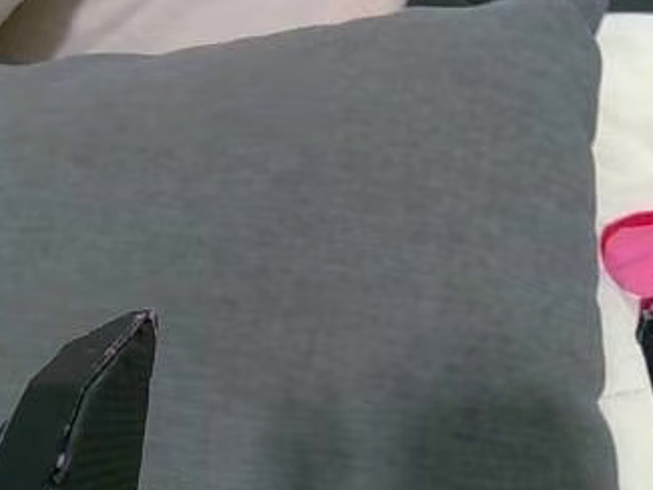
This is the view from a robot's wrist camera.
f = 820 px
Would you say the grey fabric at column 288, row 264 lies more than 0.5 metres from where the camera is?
No

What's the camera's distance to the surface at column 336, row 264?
24.3 centimetres

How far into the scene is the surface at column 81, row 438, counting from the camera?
8.4 centimetres

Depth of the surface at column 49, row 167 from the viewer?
28.9 centimetres

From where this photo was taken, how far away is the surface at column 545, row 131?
27.1 centimetres

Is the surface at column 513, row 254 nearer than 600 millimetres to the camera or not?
Yes

